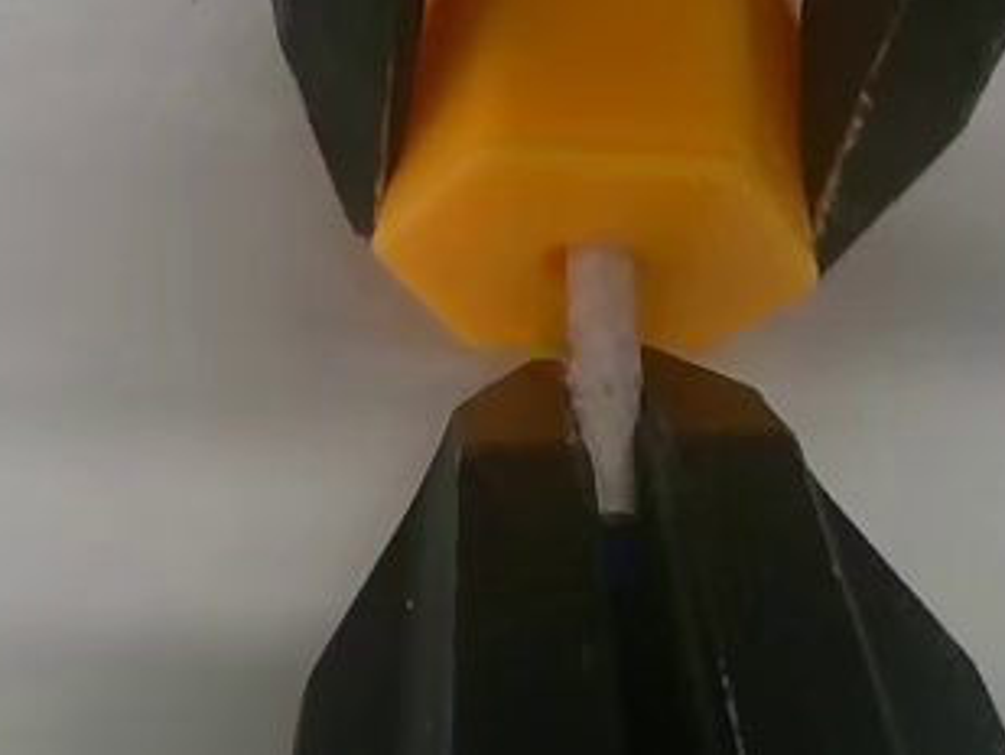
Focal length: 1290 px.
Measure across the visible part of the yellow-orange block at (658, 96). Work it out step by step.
Real size ≈ 2.8 cm
Endpoints: (414, 102), (798, 93)
Size in the image = √((798 - 414)² + (102 - 93)²) = 384 px
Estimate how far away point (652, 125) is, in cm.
8.4
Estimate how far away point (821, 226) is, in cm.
8.9
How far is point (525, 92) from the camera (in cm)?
8.6
